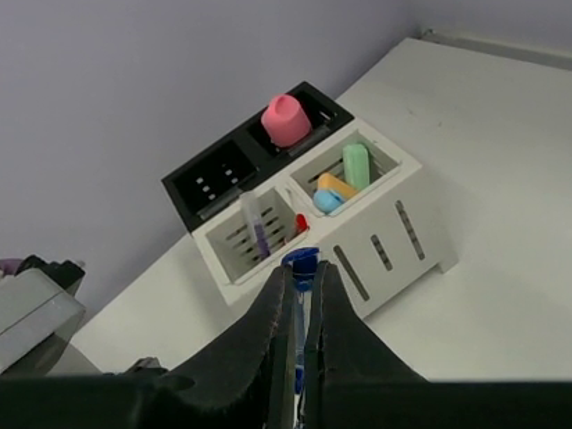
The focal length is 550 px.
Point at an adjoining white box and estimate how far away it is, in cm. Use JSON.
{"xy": [385, 238], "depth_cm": 45.4}
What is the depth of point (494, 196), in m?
0.556
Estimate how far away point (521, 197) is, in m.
0.541
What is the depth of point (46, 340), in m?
0.171
